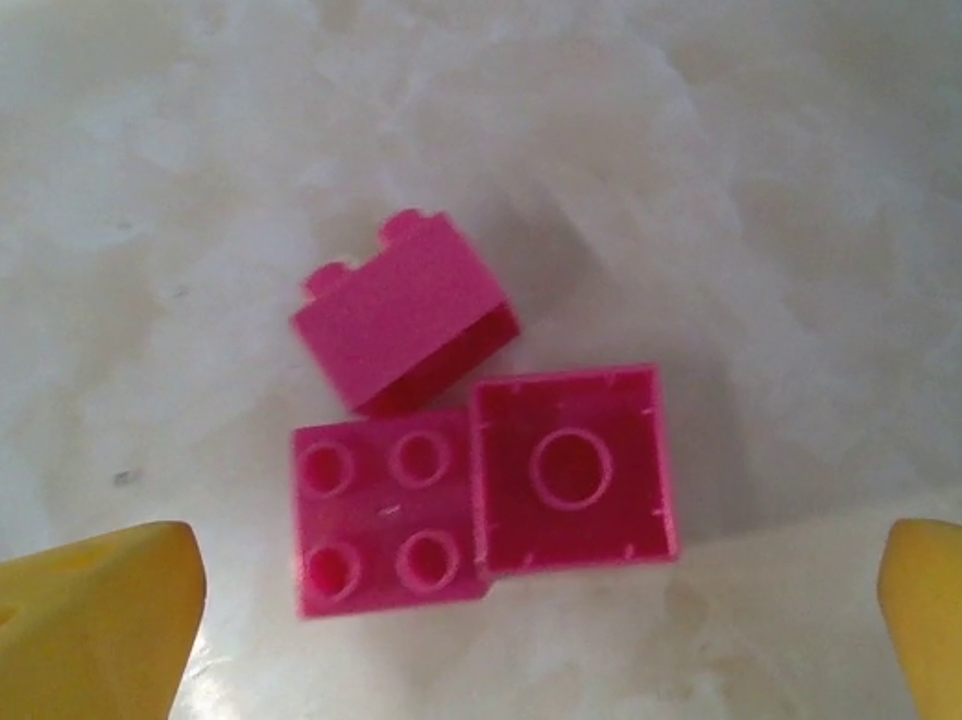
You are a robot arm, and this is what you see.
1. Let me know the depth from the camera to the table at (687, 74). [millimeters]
159
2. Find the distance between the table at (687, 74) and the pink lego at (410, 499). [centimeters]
10.5
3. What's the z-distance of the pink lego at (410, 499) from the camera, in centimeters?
12.1
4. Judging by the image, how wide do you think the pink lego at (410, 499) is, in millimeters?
29
